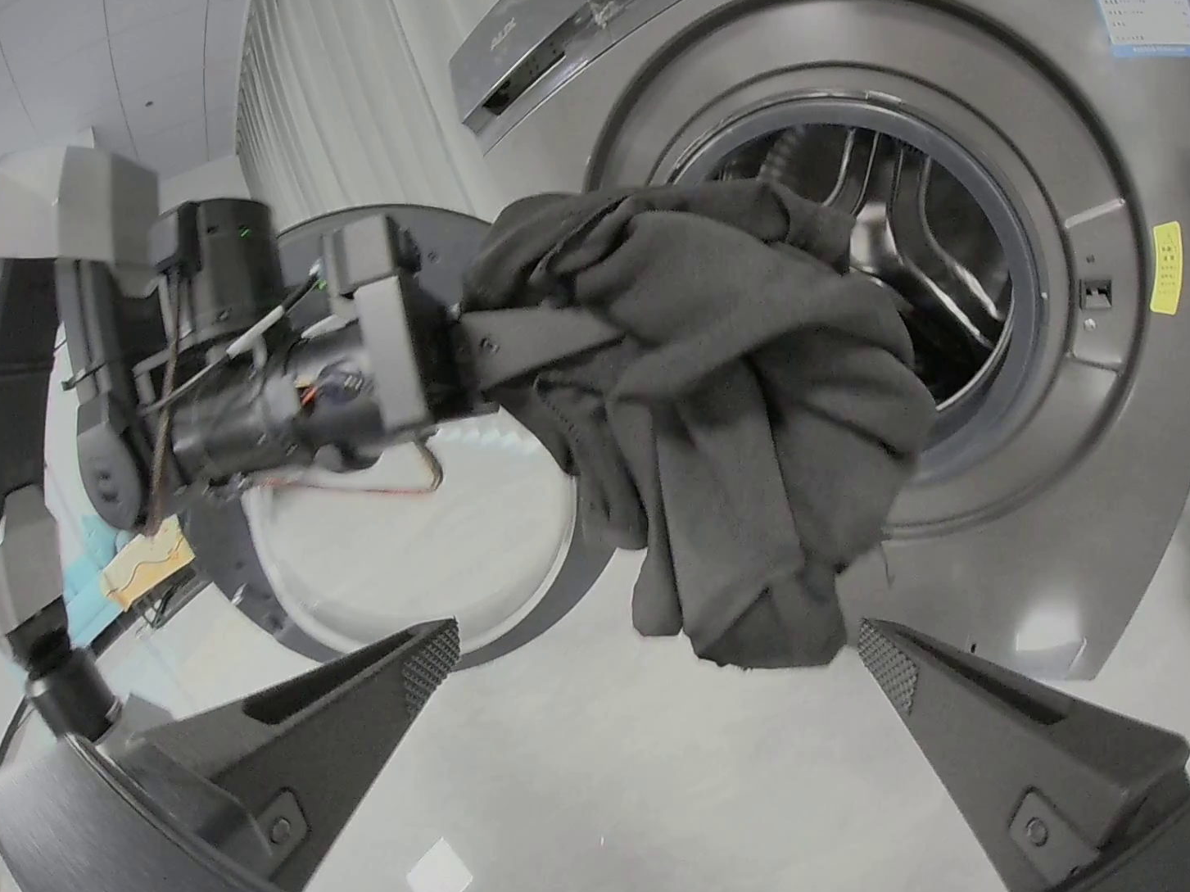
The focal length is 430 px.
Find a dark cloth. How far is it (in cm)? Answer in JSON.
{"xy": [753, 425], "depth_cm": 13.5}
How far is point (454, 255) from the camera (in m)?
0.32
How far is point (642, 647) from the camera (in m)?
0.64
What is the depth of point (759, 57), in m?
0.23
